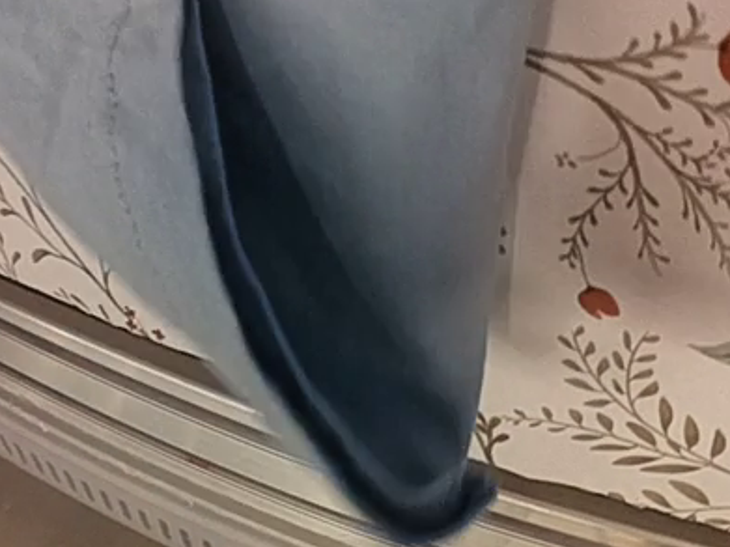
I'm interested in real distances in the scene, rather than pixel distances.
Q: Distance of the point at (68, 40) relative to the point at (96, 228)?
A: I'd say 0.052 m.
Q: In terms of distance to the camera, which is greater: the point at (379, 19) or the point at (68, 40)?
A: The point at (68, 40) is farther.
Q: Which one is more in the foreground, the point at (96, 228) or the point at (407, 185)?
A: The point at (407, 185), it seems.
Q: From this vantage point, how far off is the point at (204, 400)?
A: Its depth is about 0.188 m.
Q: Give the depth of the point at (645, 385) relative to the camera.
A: About 0.129 m.
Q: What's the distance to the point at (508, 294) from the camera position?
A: Maybe 0.129 m.
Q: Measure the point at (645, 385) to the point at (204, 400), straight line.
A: Roughly 0.126 m in a straight line.
